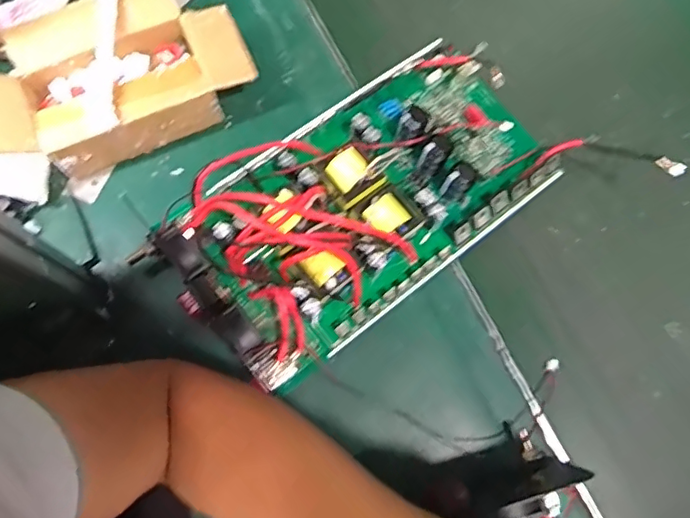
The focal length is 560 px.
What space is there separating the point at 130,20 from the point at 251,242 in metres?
0.24

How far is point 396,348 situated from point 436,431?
0.247ft

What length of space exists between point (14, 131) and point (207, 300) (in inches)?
8.62

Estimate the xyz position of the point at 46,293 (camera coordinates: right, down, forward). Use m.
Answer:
(-0.191, 0.022, 0.357)

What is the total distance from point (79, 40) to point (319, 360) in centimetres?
34.2

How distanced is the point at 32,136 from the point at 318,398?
1.048 ft

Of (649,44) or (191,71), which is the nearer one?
(191,71)

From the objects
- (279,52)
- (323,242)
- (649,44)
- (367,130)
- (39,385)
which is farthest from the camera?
(649,44)

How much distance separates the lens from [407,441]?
0.46 meters

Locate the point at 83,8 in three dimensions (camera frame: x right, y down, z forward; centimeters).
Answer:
(-22.3, -21.4, 47.6)

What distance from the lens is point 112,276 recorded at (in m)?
0.48

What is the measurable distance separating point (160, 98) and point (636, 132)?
45.8 cm

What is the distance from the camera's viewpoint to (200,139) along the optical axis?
20.45 inches

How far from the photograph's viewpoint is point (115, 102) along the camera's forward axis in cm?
46.4

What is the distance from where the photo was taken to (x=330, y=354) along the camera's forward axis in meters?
0.47

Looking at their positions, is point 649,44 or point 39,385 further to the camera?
point 649,44

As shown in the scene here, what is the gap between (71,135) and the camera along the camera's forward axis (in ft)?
1.50

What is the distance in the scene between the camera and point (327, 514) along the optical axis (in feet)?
0.94

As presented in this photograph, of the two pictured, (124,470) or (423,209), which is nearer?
(124,470)

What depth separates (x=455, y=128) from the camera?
532mm

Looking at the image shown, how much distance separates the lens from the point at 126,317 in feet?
1.57

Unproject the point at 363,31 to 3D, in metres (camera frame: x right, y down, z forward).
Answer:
(0.026, -0.317, 0.777)

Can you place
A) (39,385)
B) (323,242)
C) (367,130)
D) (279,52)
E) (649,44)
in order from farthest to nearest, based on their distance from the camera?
(649,44) > (279,52) > (367,130) > (323,242) > (39,385)
